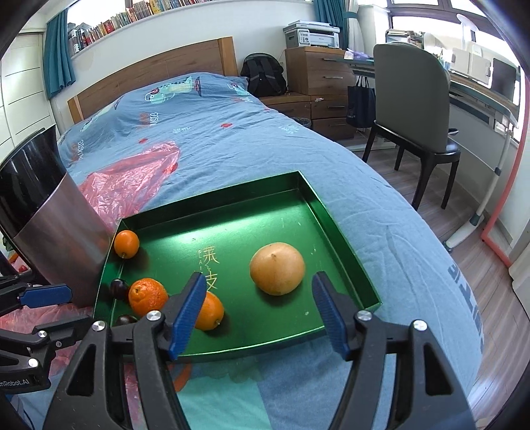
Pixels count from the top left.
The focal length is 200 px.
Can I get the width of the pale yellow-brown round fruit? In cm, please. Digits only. 5
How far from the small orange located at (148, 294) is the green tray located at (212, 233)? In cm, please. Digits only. 12
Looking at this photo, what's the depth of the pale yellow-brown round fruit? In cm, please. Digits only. 18
